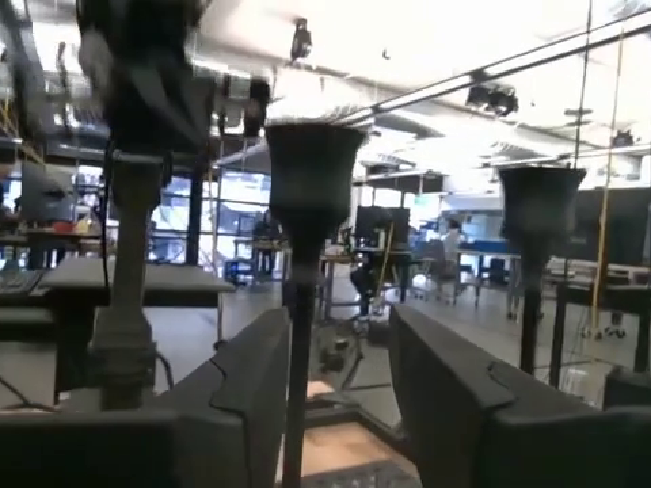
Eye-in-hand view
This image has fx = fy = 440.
How much larger is the depth of pixel (610, 217) than that of pixel (176, 122)?
Answer:
2.13 metres
How much larger is the depth of pixel (585, 259) than that of pixel (73, 274)?
Answer:
1.50 metres
How much larger is the depth of pixel (453, 195) than that of pixel (602, 205)?
Answer:
3.07 metres
What is the depth value of pixel (608, 269)?
Answer:
2.42 metres
I'd like to know the distance between pixel (608, 269) and pixel (73, 274).
Answer:
2.53 metres
